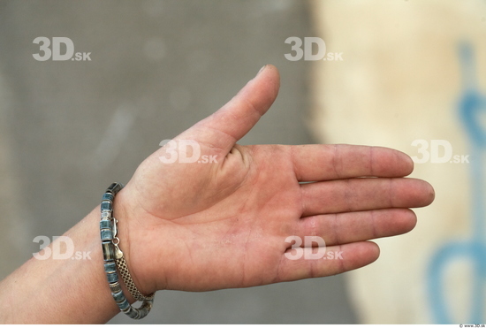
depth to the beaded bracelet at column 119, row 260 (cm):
35
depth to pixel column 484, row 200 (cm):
45
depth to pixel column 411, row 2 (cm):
46
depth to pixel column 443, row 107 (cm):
46
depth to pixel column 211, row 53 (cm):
48
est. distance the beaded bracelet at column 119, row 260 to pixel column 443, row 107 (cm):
27
